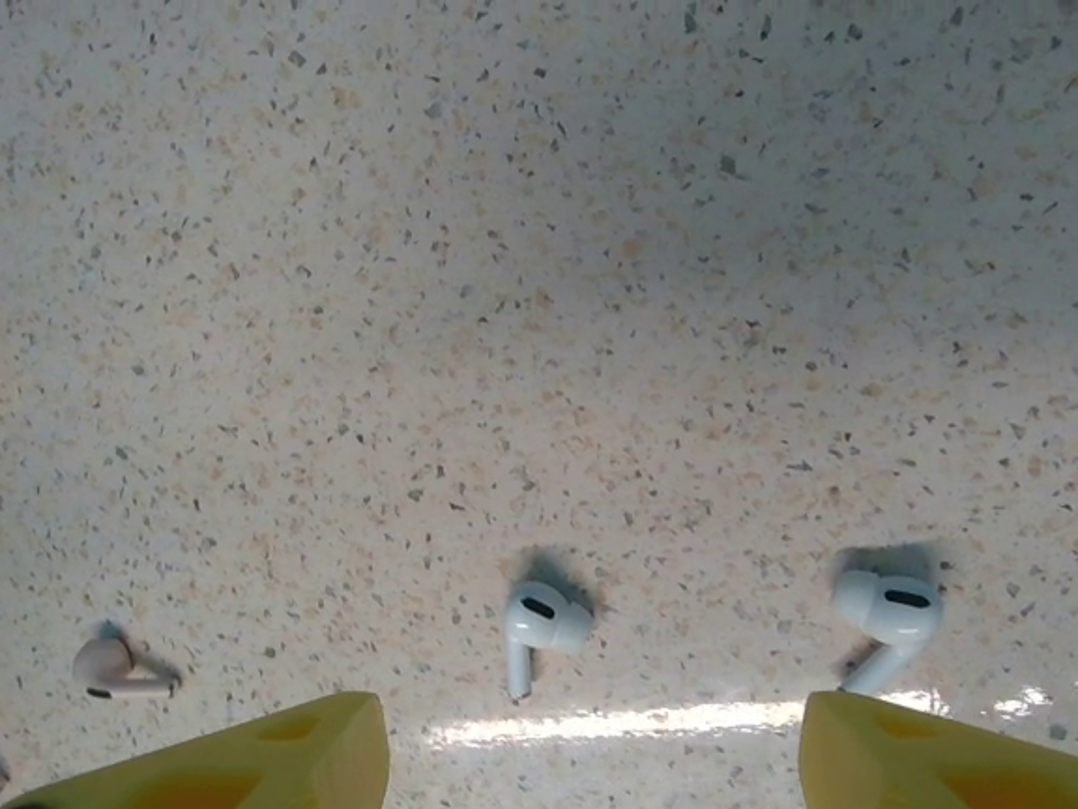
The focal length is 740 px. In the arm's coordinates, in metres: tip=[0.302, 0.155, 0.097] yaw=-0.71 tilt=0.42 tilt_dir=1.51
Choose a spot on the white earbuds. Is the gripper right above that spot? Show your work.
White earbuds: pixel (541, 620)
Where the gripper would land: (685, 556)
Gap right in the image ~ -0.032 m
Gap up in the image ~ -0.015 m
Image right, in the arm's axes = (cos(yaw), sin(yaw)) = (cos(-0.71), sin(-0.71)) = (0.758, -0.652)
Image up, in the arm's axes = (-sin(yaw), cos(yaw)) = (0.652, 0.758)
Move = gap right * image right + gap up * image up = -0.032 * (0.758, -0.652) + (-0.015) * (0.652, 0.758) = (-0.034, 0.009) m
Goal = tip + move = (0.302, 0.155) + (-0.034, 0.009) = (0.268, 0.164) m
Length of the move = sqrt((-0.034)**2 + 0.009**2) = 0.035 m
Lined up (within 0.02 m)? 0.035 >= 0.02, so no
